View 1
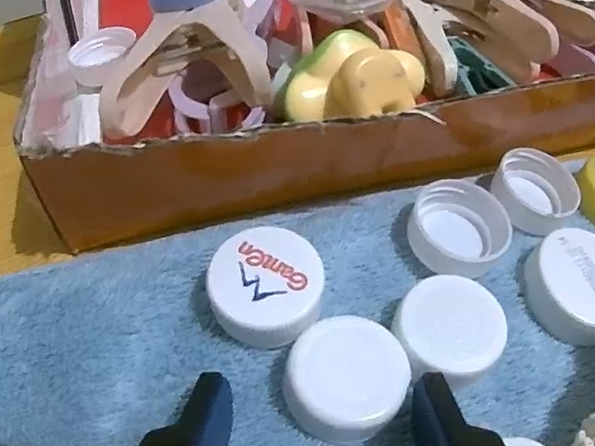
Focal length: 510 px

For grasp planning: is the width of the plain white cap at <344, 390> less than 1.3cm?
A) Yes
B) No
B
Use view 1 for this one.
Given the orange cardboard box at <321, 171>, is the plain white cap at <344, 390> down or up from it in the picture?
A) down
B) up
A
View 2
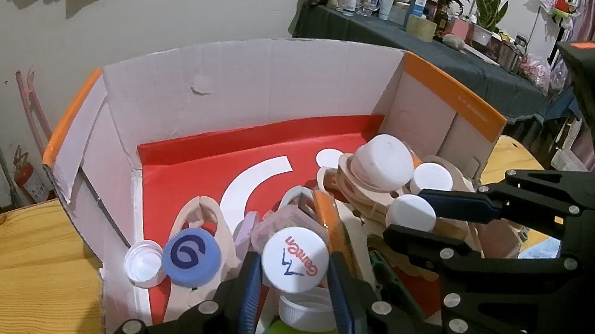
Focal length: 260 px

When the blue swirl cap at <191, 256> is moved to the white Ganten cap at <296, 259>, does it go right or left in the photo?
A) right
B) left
A
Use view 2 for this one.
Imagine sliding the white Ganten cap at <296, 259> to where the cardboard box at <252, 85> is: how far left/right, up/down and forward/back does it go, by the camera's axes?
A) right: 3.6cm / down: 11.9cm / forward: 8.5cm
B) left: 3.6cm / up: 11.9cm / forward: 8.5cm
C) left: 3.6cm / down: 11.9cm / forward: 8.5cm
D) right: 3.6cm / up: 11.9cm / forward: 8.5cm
B
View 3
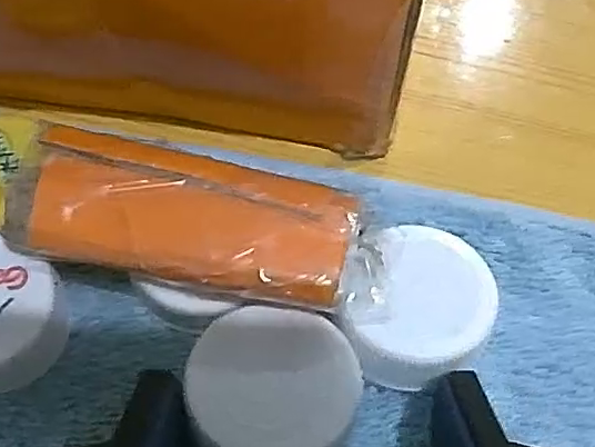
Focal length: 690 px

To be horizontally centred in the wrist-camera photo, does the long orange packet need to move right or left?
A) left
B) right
B
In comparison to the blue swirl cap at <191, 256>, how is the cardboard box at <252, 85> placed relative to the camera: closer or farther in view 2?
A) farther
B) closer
A
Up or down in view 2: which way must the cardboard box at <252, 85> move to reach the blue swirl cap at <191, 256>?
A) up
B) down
B
